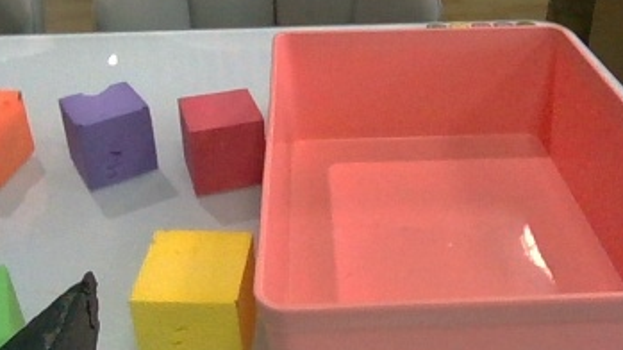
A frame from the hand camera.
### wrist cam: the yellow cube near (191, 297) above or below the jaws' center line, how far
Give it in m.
Down 0.20 m

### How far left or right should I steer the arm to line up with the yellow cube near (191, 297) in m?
Left 0.07 m

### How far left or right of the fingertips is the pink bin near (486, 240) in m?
Right 0.12 m

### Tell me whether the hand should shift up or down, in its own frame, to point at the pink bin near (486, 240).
Down

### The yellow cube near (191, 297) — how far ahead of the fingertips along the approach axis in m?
0.21 m

